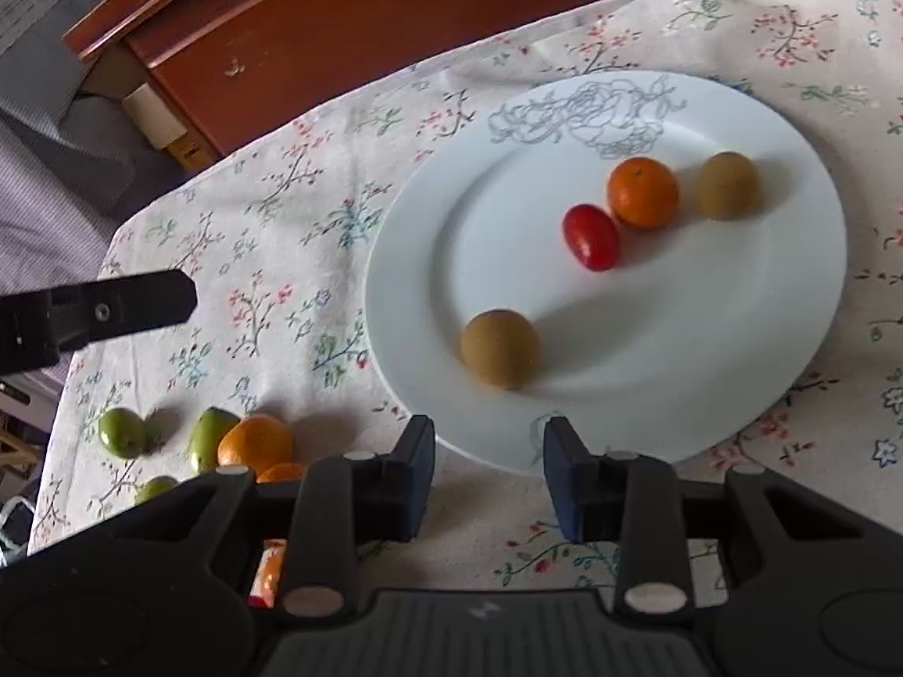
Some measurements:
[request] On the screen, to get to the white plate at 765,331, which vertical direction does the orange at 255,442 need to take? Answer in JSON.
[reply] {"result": "up"}
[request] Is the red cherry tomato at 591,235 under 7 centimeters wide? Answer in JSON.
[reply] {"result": true}
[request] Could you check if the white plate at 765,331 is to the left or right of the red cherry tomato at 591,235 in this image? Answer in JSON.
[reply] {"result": "right"}
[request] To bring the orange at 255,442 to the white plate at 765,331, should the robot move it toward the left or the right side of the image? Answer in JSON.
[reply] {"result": "right"}
